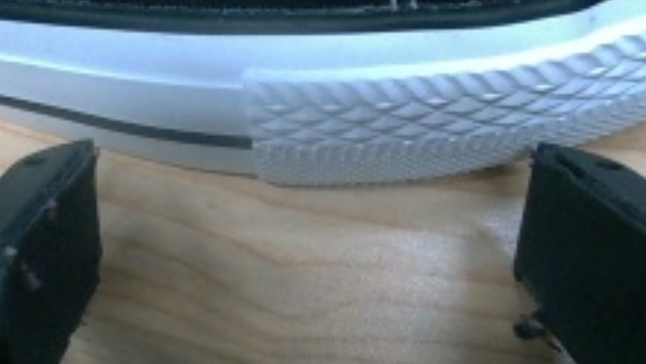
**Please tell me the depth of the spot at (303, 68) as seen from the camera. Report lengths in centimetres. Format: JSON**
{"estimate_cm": 8.9}

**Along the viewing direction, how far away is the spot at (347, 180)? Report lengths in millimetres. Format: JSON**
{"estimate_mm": 109}

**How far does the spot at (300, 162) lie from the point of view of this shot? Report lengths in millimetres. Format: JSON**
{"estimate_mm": 103}

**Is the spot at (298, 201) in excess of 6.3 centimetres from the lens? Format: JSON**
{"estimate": true}

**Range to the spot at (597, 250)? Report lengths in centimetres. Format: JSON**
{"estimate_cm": 7.9}

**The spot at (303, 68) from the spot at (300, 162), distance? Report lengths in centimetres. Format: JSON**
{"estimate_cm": 1.9}

